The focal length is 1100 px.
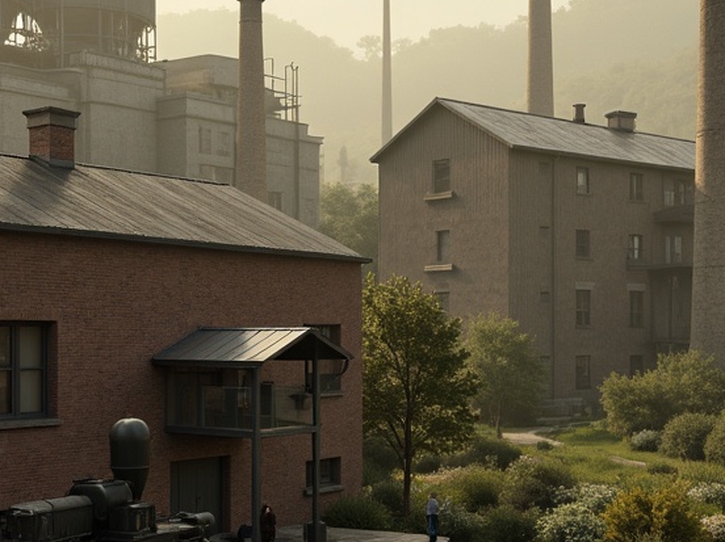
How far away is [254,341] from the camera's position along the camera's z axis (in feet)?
73.0

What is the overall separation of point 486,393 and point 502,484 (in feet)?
48.0

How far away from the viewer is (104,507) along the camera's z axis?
59.1 feet

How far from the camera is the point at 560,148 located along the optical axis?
165ft

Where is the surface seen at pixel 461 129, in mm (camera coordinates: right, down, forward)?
(4643, -6596, 50991)

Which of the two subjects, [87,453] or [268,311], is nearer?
[87,453]

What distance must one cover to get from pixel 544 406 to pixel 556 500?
1913cm

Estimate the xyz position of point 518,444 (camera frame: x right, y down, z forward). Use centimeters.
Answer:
(604, 672, 4209)

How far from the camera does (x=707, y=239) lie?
148ft

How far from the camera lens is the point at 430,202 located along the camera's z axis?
2074 inches

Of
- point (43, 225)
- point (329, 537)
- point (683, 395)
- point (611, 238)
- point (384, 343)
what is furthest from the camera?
point (611, 238)

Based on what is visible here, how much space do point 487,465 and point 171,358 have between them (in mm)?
15590

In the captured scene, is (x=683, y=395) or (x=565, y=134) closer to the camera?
(x=683, y=395)

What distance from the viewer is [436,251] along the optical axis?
173 ft

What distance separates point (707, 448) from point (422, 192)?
20.9m

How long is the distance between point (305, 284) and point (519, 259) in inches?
904

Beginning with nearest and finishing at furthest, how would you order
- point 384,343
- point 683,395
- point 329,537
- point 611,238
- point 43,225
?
point 43,225 < point 329,537 < point 384,343 < point 683,395 < point 611,238

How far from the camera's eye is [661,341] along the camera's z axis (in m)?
54.1

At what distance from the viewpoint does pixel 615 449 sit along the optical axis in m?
40.6

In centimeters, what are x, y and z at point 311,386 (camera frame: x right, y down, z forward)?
(-104, 241, 2294)

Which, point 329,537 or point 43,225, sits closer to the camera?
point 43,225

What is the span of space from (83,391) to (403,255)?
33698mm

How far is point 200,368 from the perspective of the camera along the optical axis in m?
22.7
